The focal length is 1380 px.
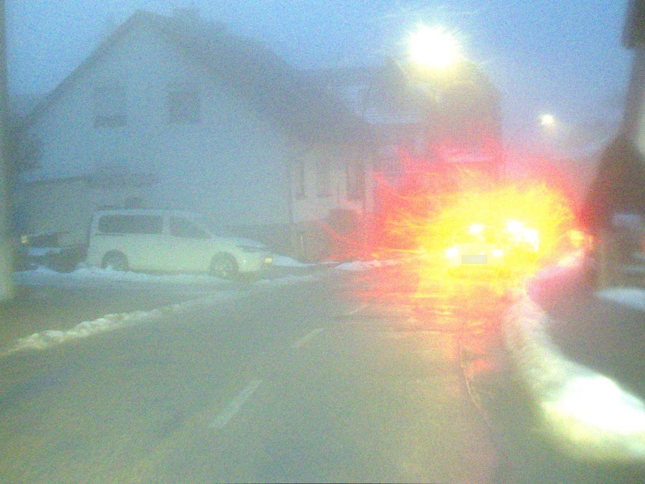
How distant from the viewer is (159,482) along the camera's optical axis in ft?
27.3

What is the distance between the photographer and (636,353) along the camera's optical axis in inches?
597

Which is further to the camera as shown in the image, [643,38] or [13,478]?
[643,38]

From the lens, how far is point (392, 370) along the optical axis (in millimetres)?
14134

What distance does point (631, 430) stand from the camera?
955cm

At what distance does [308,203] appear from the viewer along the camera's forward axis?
156 ft

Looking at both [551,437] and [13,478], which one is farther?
[551,437]

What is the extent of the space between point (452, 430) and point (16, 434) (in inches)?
126

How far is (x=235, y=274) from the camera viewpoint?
3471 cm

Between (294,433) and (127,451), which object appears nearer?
(127,451)

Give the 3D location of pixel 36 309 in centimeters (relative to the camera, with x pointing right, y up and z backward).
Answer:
(-455, -108, -2201)

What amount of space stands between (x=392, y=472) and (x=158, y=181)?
119 ft

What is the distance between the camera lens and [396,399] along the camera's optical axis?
1217cm

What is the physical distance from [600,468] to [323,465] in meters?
1.77

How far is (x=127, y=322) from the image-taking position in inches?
791

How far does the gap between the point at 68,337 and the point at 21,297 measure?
23.0 feet

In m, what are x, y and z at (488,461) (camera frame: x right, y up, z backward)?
(1.08, -1.42, -9.01)

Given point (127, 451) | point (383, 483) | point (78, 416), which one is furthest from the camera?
point (78, 416)

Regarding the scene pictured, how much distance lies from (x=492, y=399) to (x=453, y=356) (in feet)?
12.4

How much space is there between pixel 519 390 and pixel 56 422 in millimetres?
4364

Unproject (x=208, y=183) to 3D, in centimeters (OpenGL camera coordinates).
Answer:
(-391, 199, -4730)

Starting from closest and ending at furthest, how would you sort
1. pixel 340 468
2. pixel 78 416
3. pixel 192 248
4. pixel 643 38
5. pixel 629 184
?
1. pixel 340 468
2. pixel 78 416
3. pixel 643 38
4. pixel 629 184
5. pixel 192 248

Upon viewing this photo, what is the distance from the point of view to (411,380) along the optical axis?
1362cm
